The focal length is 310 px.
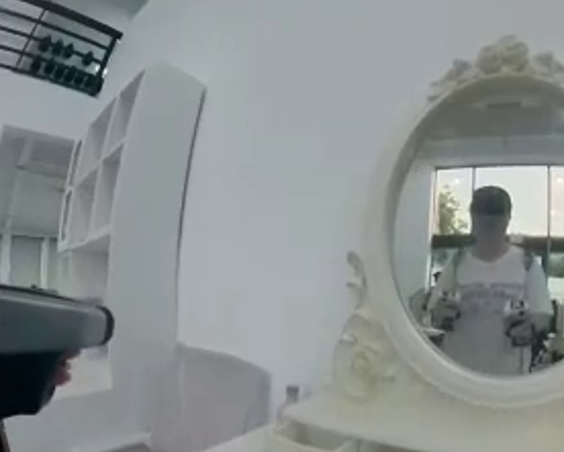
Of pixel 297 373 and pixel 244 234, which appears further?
pixel 244 234

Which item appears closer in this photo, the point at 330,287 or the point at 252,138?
the point at 330,287

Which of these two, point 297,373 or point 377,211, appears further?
point 297,373

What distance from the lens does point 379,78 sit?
75.4 centimetres

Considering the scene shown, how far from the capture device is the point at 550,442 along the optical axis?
280mm

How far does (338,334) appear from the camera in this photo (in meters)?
0.662

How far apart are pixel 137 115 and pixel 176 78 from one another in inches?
9.08

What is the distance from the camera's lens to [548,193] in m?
0.447

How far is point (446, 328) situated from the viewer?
0.498 meters

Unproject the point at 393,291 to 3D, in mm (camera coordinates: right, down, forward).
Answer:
(207, 118, 551)

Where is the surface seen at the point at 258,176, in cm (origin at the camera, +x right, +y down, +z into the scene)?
(-7.0, -14.3, 96.7)

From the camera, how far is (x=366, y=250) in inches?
23.81

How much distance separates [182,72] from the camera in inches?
50.42

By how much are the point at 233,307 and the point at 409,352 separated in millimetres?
576

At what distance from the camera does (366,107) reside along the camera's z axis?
2.483 feet

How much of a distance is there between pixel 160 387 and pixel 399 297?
0.903 m

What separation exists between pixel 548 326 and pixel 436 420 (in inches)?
10.98
